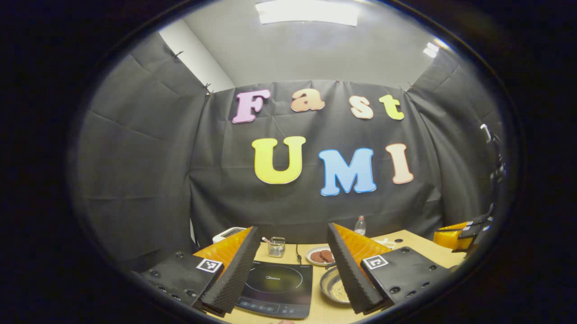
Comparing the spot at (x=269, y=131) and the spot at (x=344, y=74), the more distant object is the spot at (x=344, y=74).
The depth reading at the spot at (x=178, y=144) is 80.8 centimeters.
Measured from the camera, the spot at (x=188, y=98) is 87.7 centimeters away.
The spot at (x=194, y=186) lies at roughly 89.1 centimeters from the camera.
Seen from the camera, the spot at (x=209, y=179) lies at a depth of 91.6 centimeters.
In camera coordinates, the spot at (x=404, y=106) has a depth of 88.3 centimeters.
